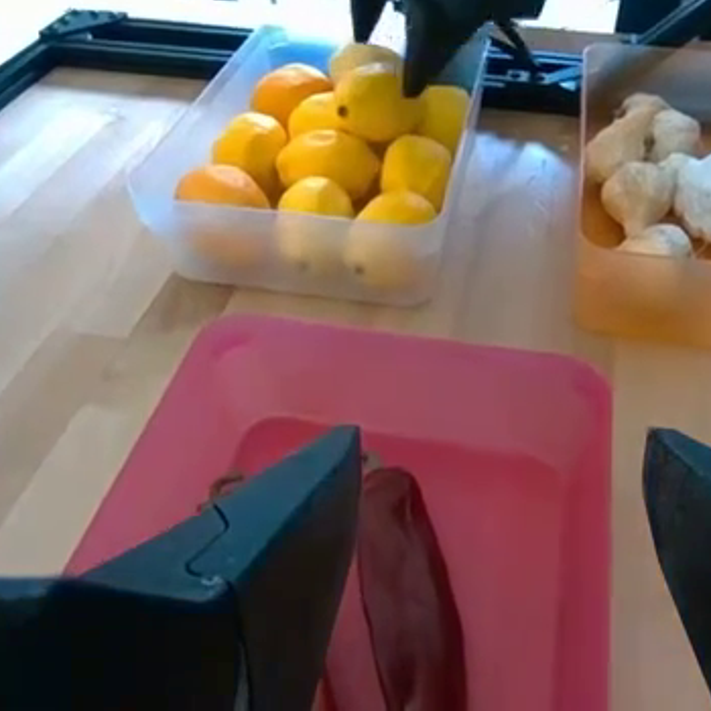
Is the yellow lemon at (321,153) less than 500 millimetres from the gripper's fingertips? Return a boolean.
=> true
